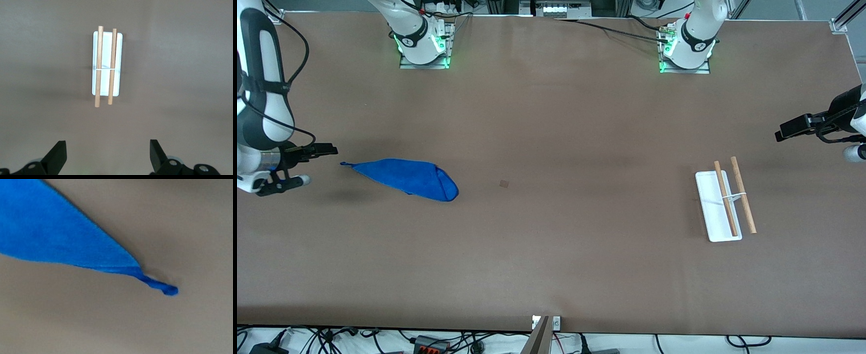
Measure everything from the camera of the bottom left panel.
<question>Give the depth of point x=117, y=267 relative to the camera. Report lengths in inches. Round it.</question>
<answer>12 in.</answer>
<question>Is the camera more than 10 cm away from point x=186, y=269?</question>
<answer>Yes.</answer>
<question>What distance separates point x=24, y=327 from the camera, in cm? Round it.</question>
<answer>Somewhere near 38 cm.</answer>
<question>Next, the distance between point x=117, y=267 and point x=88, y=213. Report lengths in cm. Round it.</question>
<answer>Straight line: 6 cm.</answer>
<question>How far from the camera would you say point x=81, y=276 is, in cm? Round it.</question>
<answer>Depth: 33 cm.</answer>
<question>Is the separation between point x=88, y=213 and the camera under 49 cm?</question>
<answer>Yes.</answer>
